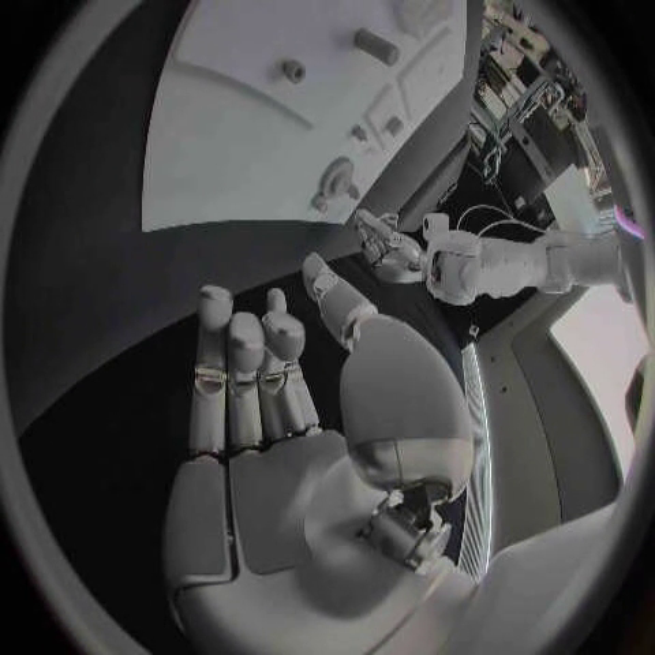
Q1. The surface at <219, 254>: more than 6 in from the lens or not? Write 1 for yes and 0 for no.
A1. 1

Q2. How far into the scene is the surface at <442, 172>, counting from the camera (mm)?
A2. 744 mm

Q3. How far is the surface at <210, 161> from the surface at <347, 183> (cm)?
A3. 20.1 cm

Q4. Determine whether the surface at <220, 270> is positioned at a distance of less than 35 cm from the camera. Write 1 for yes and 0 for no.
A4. 1

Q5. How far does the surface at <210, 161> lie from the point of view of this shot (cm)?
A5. 11.0 cm

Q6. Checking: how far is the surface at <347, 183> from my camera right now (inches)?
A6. 9.8 in

